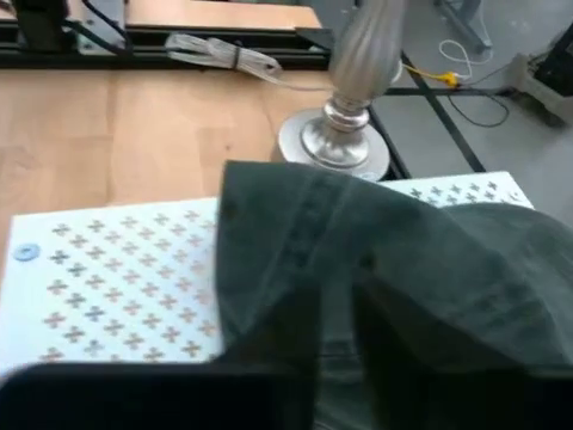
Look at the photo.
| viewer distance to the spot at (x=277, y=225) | 6.3 inches |
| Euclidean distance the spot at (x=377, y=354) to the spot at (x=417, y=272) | 2.9 inches |
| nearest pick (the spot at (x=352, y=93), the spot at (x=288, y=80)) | the spot at (x=352, y=93) |
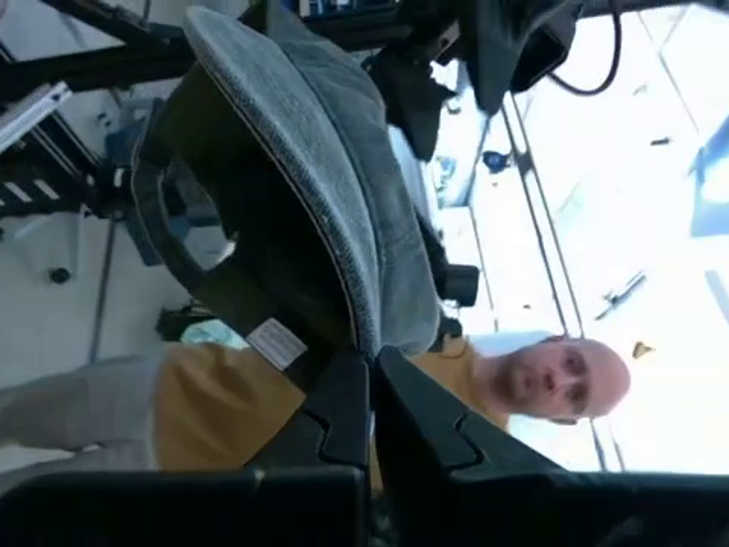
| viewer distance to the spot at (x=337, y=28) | 20.8 inches |
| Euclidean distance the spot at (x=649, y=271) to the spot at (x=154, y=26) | 134.3 inches |
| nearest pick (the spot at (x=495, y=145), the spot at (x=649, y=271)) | the spot at (x=649, y=271) |
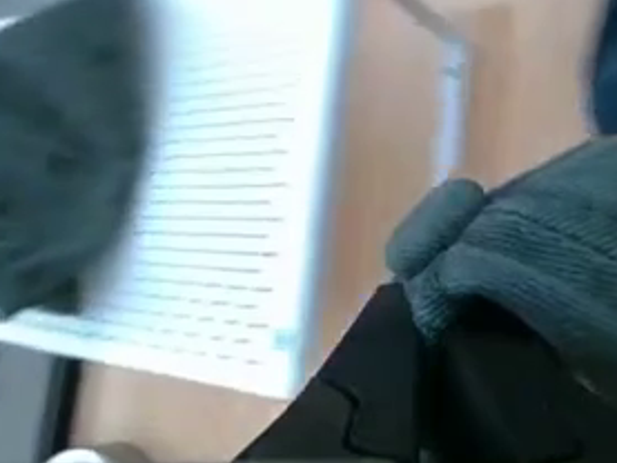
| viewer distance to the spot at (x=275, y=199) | 13.2 inches |
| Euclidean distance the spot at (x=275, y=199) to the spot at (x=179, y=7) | 5.5 inches |
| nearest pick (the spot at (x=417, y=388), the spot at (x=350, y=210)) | the spot at (x=417, y=388) |
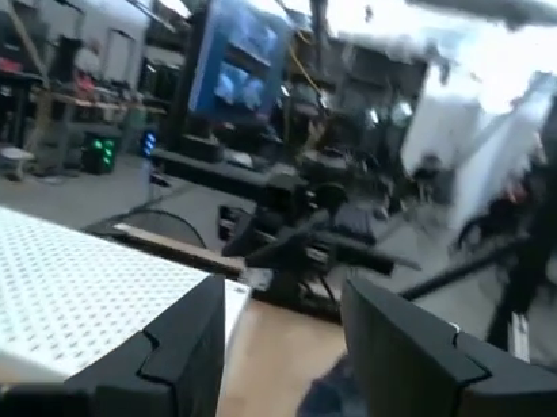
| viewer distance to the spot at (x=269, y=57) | 60.5 inches |
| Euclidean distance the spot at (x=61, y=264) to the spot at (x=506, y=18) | 202.7 inches |
